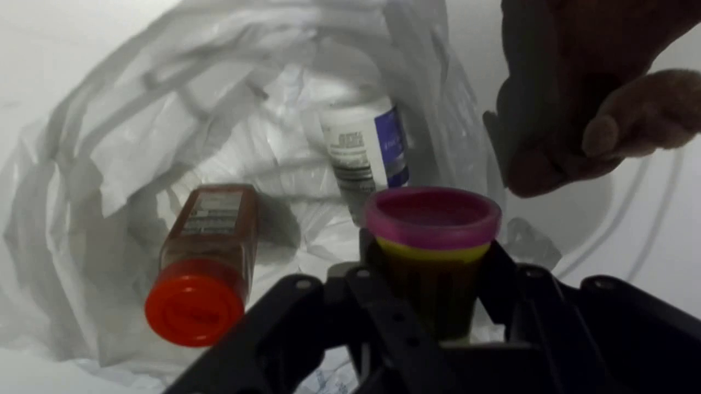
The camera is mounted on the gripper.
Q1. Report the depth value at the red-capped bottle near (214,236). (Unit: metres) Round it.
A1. 0.20 m.

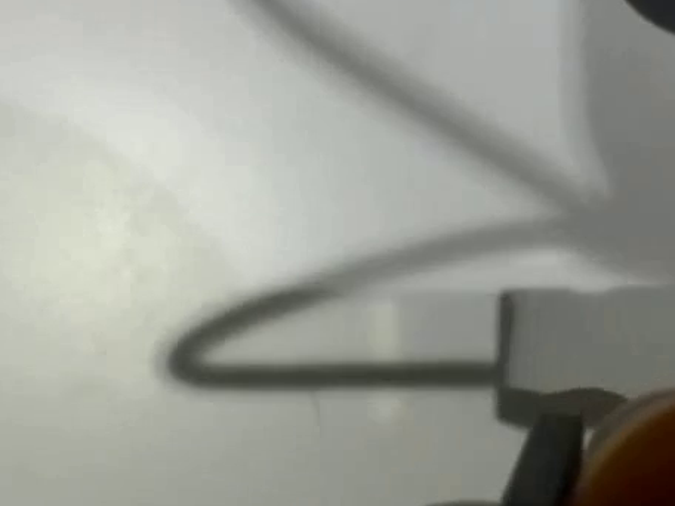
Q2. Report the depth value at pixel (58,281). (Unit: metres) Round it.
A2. 0.23 m.

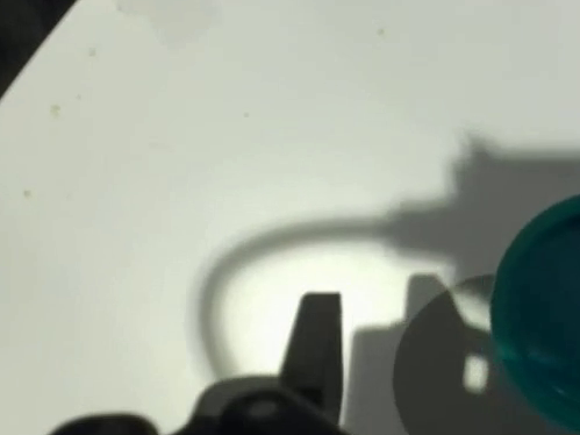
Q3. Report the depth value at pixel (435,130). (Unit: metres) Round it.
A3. 0.23 m.

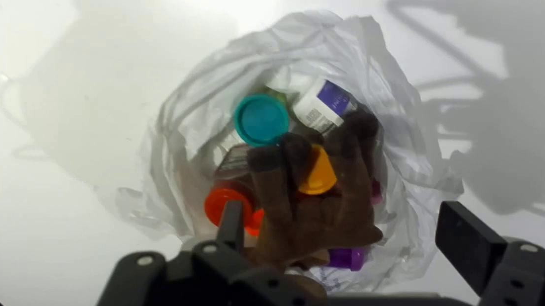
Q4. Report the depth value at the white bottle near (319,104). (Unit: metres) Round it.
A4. 0.32 m.

